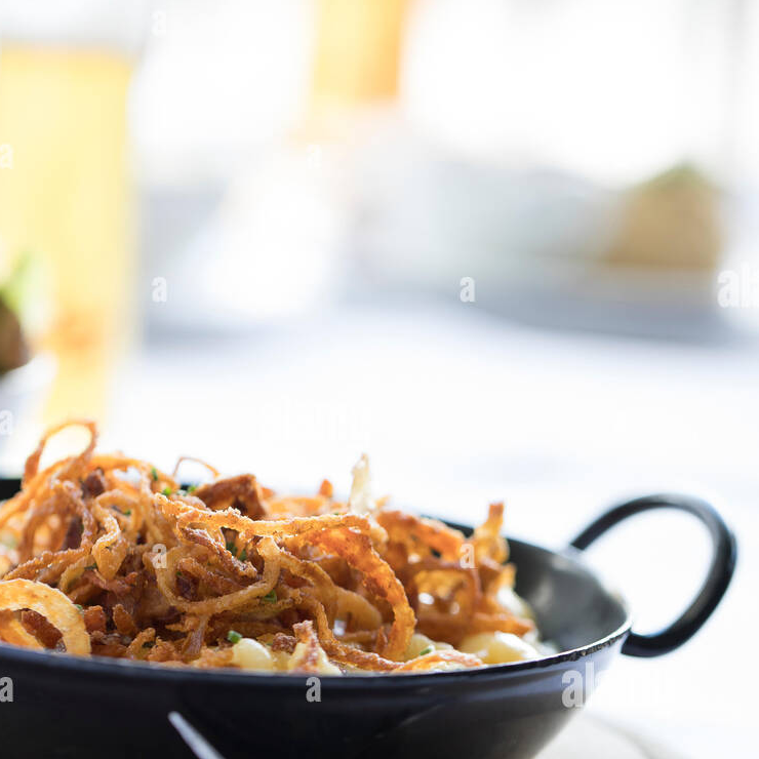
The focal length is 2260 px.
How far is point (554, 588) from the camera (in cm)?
62.4
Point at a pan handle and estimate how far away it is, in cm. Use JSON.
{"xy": [710, 582], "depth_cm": 59.6}
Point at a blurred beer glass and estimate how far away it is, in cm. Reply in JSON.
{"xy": [69, 130], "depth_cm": 89.2}
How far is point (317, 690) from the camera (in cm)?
47.9
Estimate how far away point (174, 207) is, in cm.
109.9
